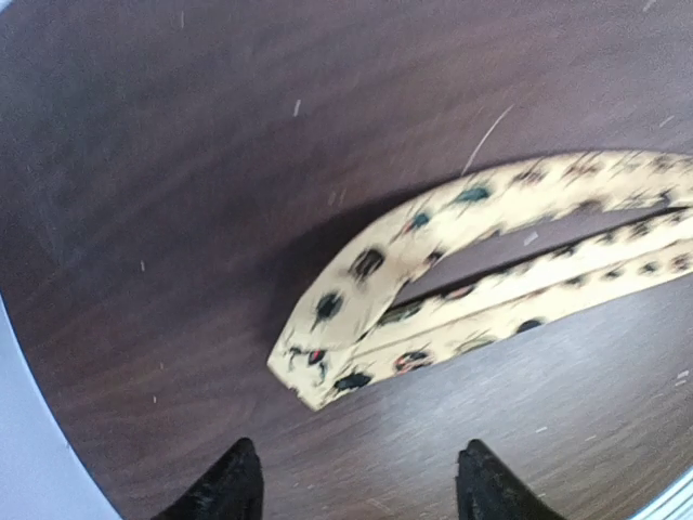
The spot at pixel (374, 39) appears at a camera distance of 18.5cm.
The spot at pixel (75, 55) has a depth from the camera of 18.1cm.
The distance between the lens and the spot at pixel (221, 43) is 18.4cm.
